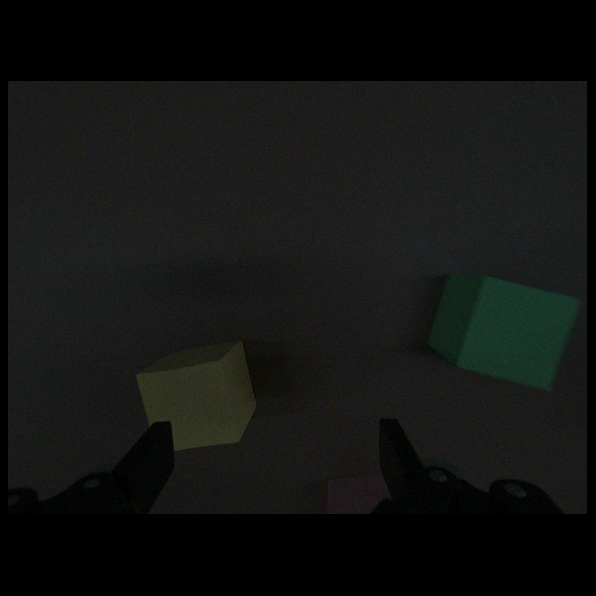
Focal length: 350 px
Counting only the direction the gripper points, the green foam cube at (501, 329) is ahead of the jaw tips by 2.3 inches.
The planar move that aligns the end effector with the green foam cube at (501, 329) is 5.5 inches right and 1.3 inches up.
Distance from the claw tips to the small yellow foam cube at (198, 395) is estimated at 3.7 inches.
